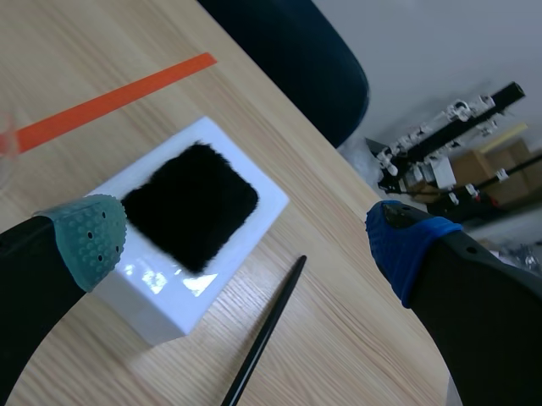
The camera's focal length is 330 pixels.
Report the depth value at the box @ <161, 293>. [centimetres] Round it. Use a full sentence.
The depth of the box @ <161, 293> is 21 cm.
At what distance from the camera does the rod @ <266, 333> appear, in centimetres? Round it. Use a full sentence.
From where the picture was taken, the rod @ <266, 333> is about 32 cm away.
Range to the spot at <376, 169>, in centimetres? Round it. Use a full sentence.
The distance from the camera to the spot at <376, 169> is 170 cm.
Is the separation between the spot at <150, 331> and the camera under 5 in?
No
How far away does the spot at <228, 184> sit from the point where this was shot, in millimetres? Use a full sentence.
The spot at <228, 184> lies at roughly 277 mm from the camera.
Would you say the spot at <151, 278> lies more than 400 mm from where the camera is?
No
